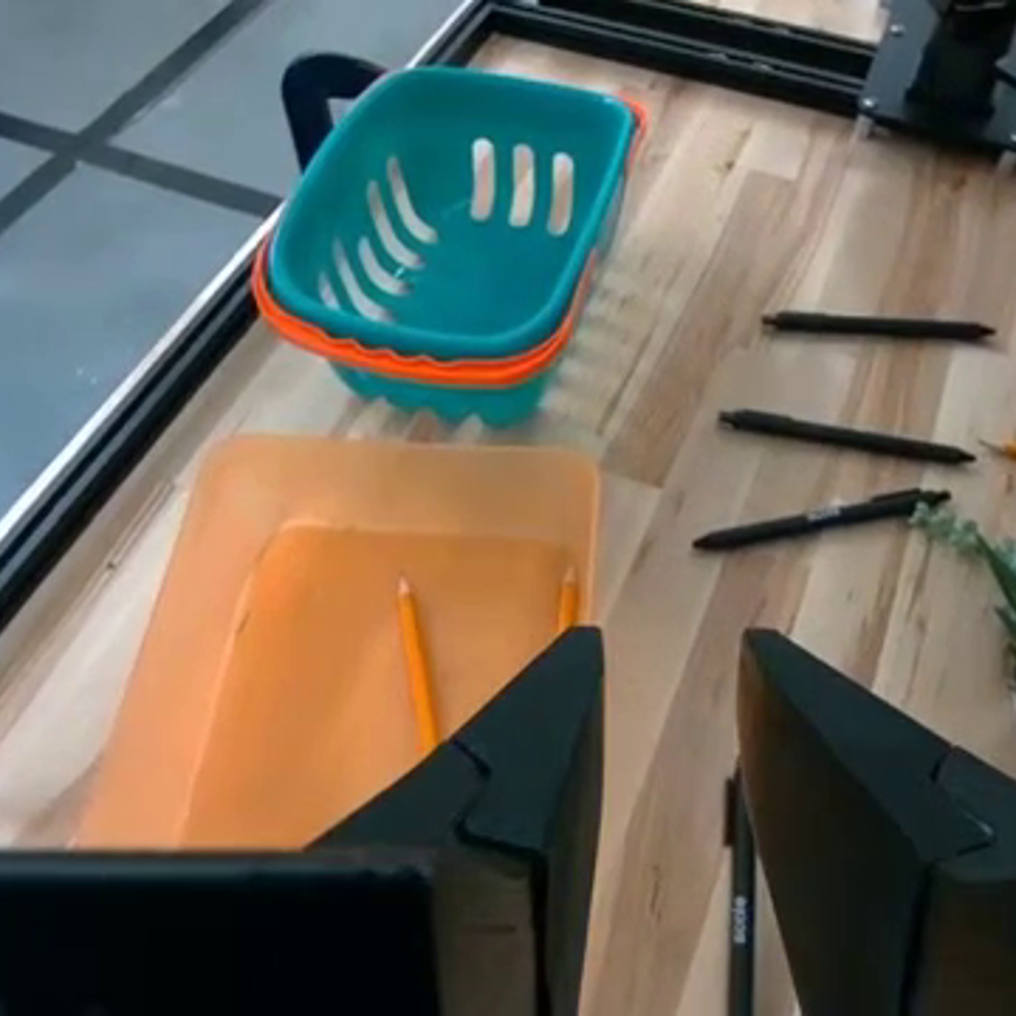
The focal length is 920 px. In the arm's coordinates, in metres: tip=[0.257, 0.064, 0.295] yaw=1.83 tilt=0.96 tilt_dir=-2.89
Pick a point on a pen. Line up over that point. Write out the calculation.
Pen: pixel (887, 506)
Where the gripper would land: (620, 1008)
Error right in the picture ≈ 0.146 m
Error up in the picture ≈ 0.239 m
Picture right, in the arm's axes = (cos(yaw), sin(yaw)) = (cos(1.83), sin(1.83)) = (-0.256, 0.967)
Picture up, in the arm's axes = (-sin(yaw), cos(yaw)) = (-0.967, -0.256)
Move = error right × picture right + error up × picture up = 0.146 × (-0.256, 0.967) + 0.239 × (-0.967, -0.256) = (-0.268, 0.080) m
New position = tip + move = (0.257, 0.064) + (-0.268, 0.080) = (-0.011, 0.144) m
Distance to move = √((-0.268)² + 0.080²) = 0.280 m
Lined up before moving (within 0.02 m)? 0.280 ≥ 0.02, so no
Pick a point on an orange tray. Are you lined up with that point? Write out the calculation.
Orange tray: pixel (266, 735)
Where the gripper would land: (620, 1008)
Error right in the picture ≈ -0.162 m
Error up in the picture ≈ 0.110 m
Picture right, in the arm's axes = (cos(yaw), sin(yaw)) = (cos(1.83), sin(1.83)) = (-0.256, 0.967)
Picture up, in the arm's axes = (-sin(yaw), cos(yaw)) = (-0.967, -0.256)
Move = error right × picture right + error up × picture up = -0.162 × (-0.256, 0.967) + 0.110 × (-0.967, -0.256) = (-0.065, -0.185) m
New position = tip + move = (0.257, 0.064) + (-0.065, -0.185) = (0.192, -0.121) m
Distance to move = √((-0.065)² + (-0.185)²) = 0.196 m
Lined up (within 0.02 m)? 0.196 ≥ 0.02, so no
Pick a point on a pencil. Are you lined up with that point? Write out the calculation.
Pencil: pixel (404, 591)
Where the gripper would land: (620, 1008)
Error right in the picture ≈ -0.106 m
Error up in the picture ≈ 0.184 m
Picture right, in the arm's axes = (cos(yaw), sin(yaw)) = (cos(1.83), sin(1.83)) = (-0.256, 0.967)
Picture up, in the arm's axes = (-sin(yaw), cos(yaw)) = (-0.967, -0.256)
Move = error right × picture right + error up × picture up = -0.106 × (-0.256, 0.967) + 0.184 × (-0.967, -0.256) = (-0.151, -0.150) m
New position = tip + move = (0.257, 0.064) + (-0.151, -0.150) = (0.106, -0.086) m
Distance to move = √((-0.151)² + (-0.150)²) = 0.213 m
Lined up (within 0.02 m)? 0.213 ≥ 0.02, so no
